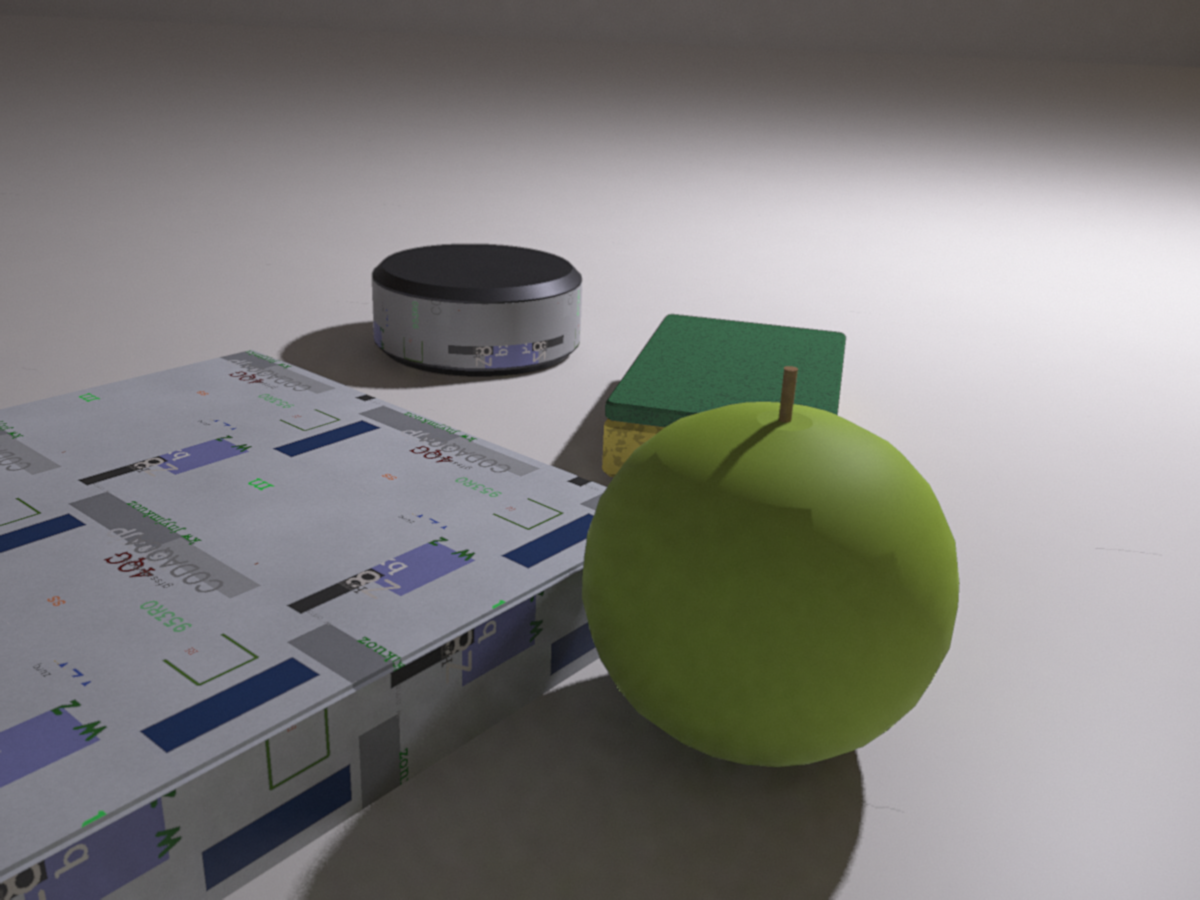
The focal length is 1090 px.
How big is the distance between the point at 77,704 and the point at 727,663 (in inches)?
4.26

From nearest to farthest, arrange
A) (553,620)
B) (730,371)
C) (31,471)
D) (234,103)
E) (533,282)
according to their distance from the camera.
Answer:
(553,620) → (31,471) → (730,371) → (533,282) → (234,103)

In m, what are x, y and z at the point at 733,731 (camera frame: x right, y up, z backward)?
(0.023, -0.049, -0.191)

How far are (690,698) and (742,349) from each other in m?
0.213

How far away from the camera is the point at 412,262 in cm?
44.0

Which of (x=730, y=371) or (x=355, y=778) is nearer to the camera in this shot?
(x=355, y=778)

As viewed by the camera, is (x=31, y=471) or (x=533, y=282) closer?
(x=31, y=471)

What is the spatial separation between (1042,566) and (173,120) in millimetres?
1028

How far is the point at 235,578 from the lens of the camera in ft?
0.723

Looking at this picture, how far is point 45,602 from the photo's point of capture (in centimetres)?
20.9

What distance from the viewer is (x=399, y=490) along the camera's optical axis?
0.859 ft

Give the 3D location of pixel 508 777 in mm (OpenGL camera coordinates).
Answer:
(-18, -63, -209)

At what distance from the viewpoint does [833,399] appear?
0.341m

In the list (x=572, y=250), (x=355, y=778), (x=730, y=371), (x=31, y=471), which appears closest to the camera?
(x=355, y=778)

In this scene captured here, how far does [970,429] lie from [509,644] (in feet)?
0.770

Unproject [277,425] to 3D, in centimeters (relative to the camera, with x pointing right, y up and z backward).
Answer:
(-8.7, 0.7, -29.6)

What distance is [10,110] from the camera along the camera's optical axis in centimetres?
110.6

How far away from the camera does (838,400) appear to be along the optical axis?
34.2 cm

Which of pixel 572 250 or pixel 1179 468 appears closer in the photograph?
pixel 1179 468

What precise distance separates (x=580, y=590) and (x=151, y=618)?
0.280 feet

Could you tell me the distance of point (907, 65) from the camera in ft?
8.883

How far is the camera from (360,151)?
0.954 meters

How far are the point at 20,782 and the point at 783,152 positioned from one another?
1.010m
